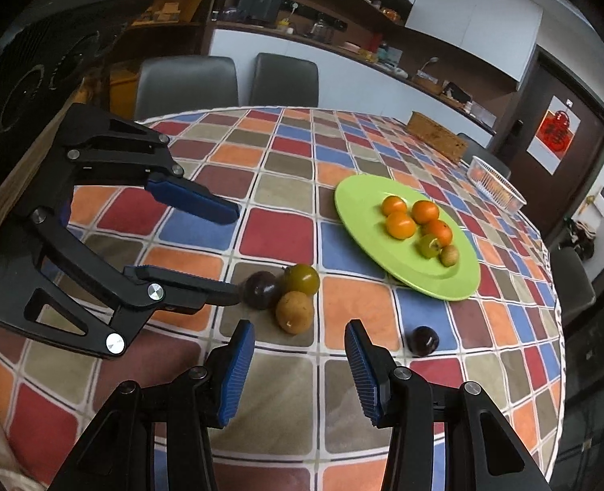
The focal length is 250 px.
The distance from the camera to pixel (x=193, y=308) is 4.1 inches.
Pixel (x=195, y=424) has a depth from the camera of 2.0 inches.
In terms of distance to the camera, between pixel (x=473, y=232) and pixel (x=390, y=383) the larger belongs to pixel (x=473, y=232).
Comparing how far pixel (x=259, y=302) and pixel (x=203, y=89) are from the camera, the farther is pixel (x=203, y=89).
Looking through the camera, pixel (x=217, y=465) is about 3.7 inches away.
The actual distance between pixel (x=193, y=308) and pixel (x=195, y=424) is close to 2.4 inches.
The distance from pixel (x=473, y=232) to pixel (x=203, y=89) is 36.0 inches.
